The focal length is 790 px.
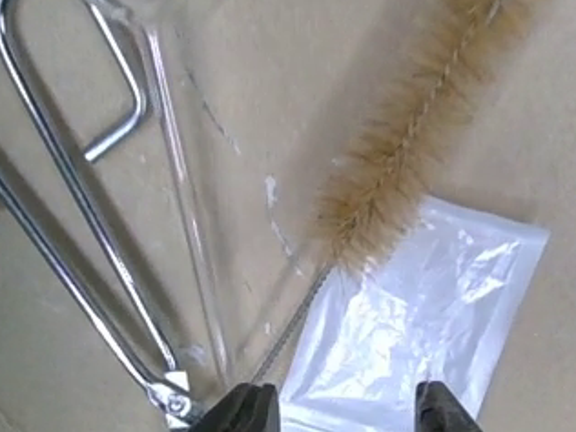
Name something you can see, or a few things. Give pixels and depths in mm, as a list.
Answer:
- white packet (421,334): 231 mm

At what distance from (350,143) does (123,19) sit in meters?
0.067

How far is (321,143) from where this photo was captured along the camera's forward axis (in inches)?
8.58

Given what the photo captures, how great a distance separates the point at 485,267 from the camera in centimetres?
22.6

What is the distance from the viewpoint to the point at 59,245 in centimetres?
22.6

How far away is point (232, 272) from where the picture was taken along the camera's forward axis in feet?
0.748

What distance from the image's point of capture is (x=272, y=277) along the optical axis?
22.8 centimetres

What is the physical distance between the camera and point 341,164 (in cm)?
21.9

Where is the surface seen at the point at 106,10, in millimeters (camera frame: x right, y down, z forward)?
(-45, -52, 209)

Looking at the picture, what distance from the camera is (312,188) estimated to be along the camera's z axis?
221 mm

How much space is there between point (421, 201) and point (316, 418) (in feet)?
0.243

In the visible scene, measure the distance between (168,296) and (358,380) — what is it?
0.201ft

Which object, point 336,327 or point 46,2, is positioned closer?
point 46,2

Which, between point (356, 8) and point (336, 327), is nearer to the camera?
point (356, 8)

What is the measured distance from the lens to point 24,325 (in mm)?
232

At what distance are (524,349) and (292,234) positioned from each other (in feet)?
0.266

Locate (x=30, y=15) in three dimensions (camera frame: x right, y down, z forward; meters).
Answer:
(-0.064, -0.050, 0.209)
